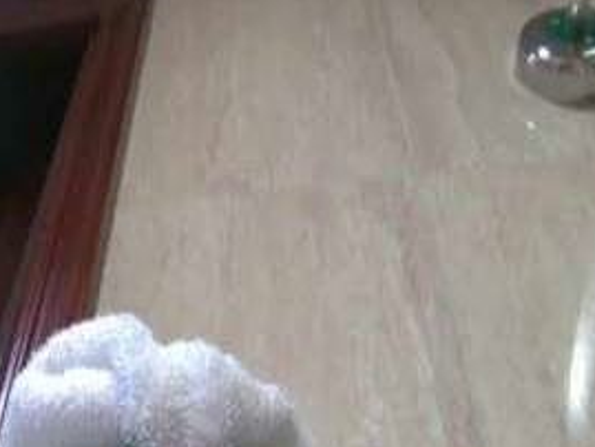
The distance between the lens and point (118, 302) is 529 millimeters.
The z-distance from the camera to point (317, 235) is 569 millimeters.
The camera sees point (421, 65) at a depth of 732 millimeters.
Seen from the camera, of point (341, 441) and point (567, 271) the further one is point (567, 271).
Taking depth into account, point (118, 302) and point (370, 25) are 389 millimeters apart.
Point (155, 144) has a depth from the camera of 669 millimeters.
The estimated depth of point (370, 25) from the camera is 792 millimeters.
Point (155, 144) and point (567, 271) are 347 millimeters apart.
